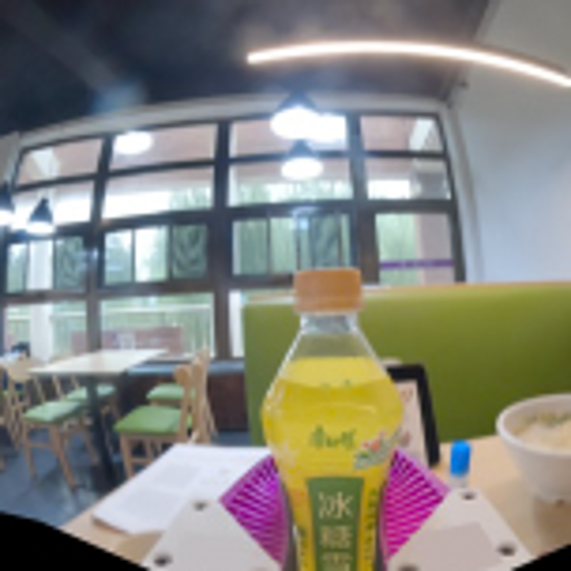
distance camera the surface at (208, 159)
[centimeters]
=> 301.7 centimeters
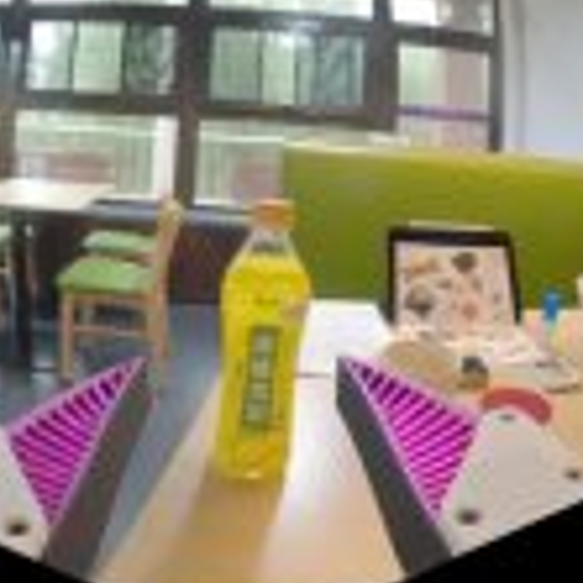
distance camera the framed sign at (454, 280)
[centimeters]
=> 77.3 centimeters
